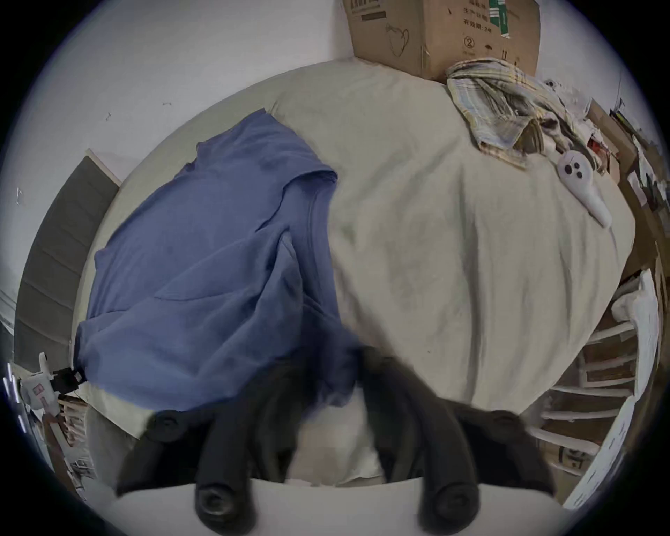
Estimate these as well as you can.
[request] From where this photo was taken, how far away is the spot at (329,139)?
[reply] 22.3 cm
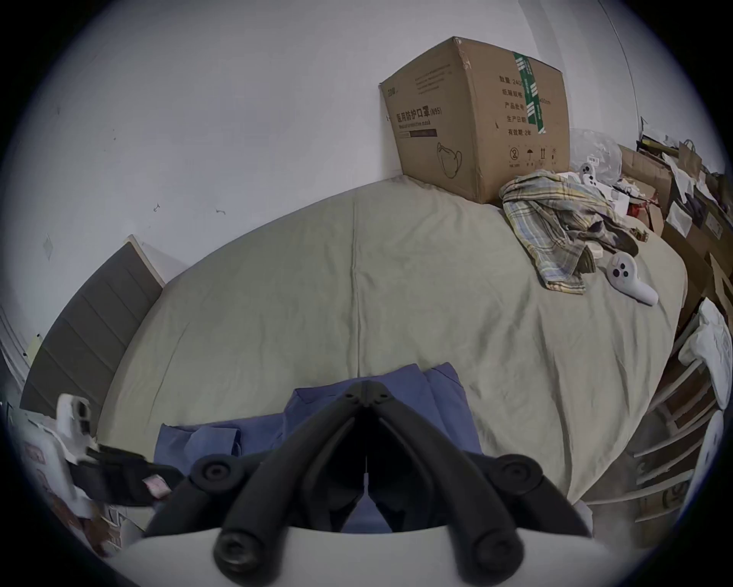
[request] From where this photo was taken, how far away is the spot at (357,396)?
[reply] 8.8 cm
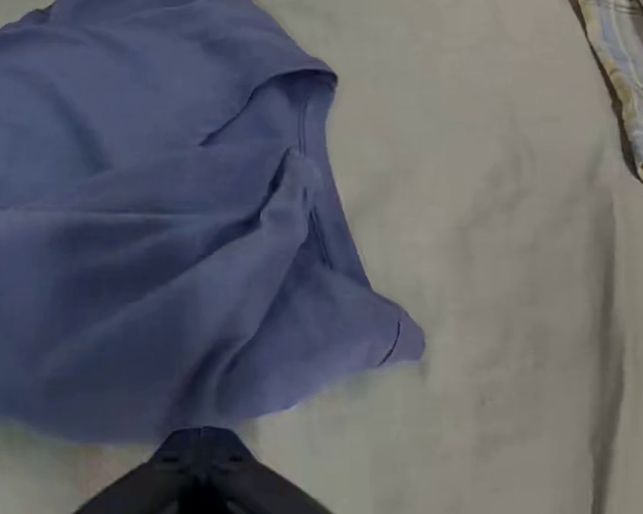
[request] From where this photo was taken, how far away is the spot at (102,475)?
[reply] 14.5 cm
